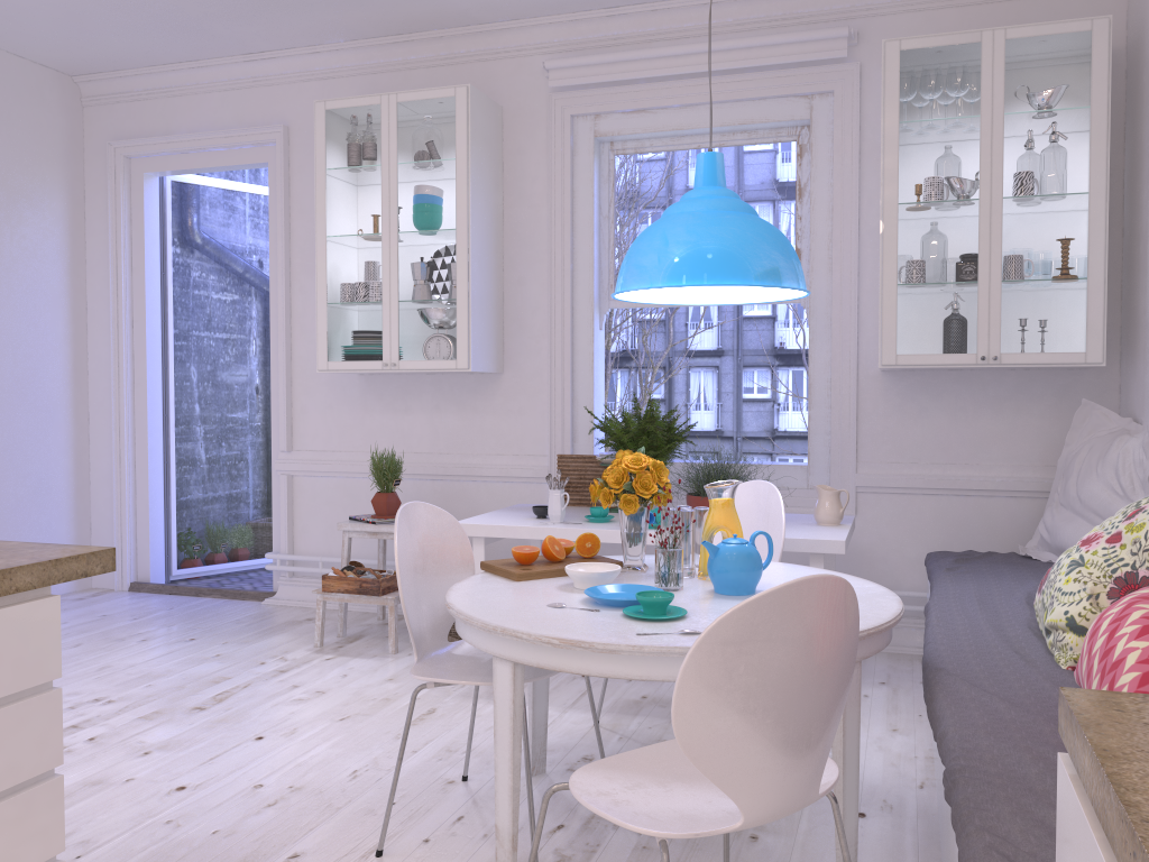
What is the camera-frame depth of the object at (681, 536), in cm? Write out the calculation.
Opposite edges: (685, 505), (685, 576)
Physical span across the line of sight ≈ 19.7 cm
Apparent span = 576 - 505 = 71 px
Focal length ≈ 1000 px
Distance = focal length × physical span / apparent span = 1000 × 19.7 / 71 = 277.5 cm
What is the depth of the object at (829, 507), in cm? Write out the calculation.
Opposite edges: (828, 486), (829, 526)
Physical span across the line of sight ≈ 15.8 cm
Apparent span = √((829 - 828)² + (526 - 486)²) = 40 px
Distance = focal length × physical span / apparent span = 1000 × 15.8 / 40 = 395.0 cm
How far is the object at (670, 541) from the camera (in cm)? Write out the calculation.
Opposite edges: (670, 504), (678, 590)
Physical span across the line of sight ≈ 22.1 cm
Apparent span = √((678 - 670)² + (590 - 504)²) = 86 px
Distance = focal length × physical span / apparent span = 1000 × 22.1 / 86 = 257.0 cm
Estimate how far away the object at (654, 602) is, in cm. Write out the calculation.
Opposite edges: (636, 597), (673, 597)
Physical span across the line of sight ≈ 8.4 cm
Apparent span = 673 - 636 = 37 px
Distance = focal length × physical span / apparent span = 1000 × 8.4 / 37 = 227.0 cm
